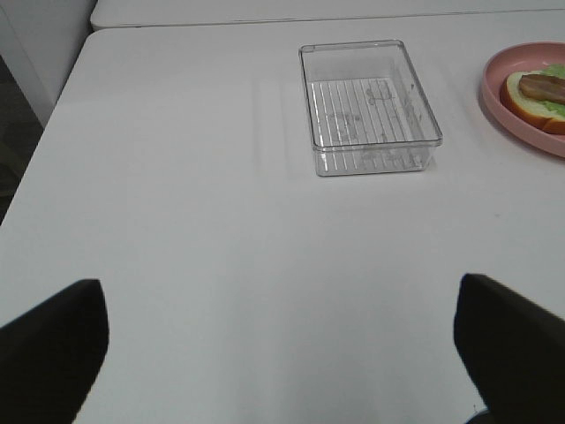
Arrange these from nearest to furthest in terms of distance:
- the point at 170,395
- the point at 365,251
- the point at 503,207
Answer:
the point at 170,395, the point at 365,251, the point at 503,207

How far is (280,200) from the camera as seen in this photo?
17.91 inches

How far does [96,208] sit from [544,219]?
451 millimetres

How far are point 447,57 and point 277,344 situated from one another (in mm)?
469

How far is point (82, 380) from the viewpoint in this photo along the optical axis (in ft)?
0.35

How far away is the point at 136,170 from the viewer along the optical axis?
48.7 cm

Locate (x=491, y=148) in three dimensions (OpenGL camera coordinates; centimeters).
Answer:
(23.9, 5.0, -49.9)

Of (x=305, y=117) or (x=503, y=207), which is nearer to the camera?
(x=503, y=207)

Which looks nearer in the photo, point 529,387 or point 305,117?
point 529,387

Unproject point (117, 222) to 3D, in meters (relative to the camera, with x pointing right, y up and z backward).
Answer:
(-0.164, -0.030, -0.441)

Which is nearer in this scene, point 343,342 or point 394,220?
point 343,342

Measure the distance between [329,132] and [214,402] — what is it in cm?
31.9

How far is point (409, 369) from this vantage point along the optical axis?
34.3 centimetres

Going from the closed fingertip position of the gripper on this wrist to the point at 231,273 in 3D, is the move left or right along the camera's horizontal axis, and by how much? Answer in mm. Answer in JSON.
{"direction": "left", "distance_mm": 45}

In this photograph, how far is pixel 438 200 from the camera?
45.2cm

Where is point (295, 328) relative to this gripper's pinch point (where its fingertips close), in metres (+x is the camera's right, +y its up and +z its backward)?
(0.012, -0.082, -0.246)

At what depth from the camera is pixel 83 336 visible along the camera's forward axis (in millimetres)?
106

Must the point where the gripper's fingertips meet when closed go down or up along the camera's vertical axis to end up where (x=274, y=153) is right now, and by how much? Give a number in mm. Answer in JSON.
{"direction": "up", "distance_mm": 77}

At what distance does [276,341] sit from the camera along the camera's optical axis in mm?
360

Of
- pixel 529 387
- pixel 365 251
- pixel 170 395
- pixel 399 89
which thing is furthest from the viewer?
pixel 399 89

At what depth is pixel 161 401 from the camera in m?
0.33

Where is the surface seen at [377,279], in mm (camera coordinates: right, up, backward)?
(87, -79, -394)

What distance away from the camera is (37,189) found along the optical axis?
0.47 metres

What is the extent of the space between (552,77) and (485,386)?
0.54 m

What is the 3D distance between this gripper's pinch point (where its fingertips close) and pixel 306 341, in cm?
25.6

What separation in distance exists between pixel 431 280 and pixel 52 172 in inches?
16.18
